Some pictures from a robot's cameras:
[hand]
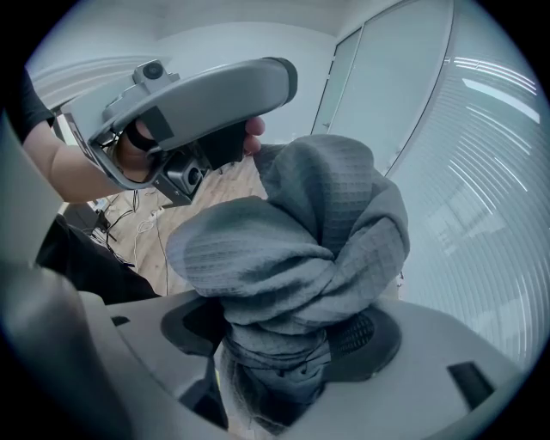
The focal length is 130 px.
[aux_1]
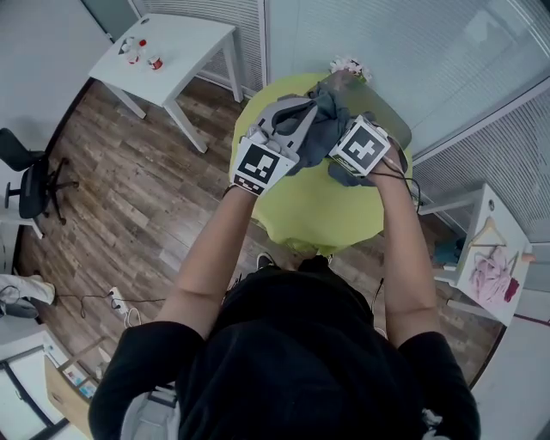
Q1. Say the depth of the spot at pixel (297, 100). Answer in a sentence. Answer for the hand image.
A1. The estimated depth of the spot at pixel (297, 100) from the camera is 170.0 centimetres.

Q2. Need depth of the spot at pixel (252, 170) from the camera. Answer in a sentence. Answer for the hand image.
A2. The spot at pixel (252, 170) sits 219.5 centimetres from the camera.

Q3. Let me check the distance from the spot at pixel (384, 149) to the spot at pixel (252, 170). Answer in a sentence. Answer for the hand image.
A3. Going straight from the spot at pixel (384, 149) to the spot at pixel (252, 170) covers 198.4 centimetres.

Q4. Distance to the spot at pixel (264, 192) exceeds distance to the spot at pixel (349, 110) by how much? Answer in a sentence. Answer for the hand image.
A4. The front-to-back separation from the spot at pixel (349, 110) back to the spot at pixel (264, 192) is 101.5 centimetres.

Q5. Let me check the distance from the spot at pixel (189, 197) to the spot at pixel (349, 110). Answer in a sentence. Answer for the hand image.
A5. The Euclidean distance from the spot at pixel (189, 197) to the spot at pixel (349, 110) measures 143.8 centimetres.

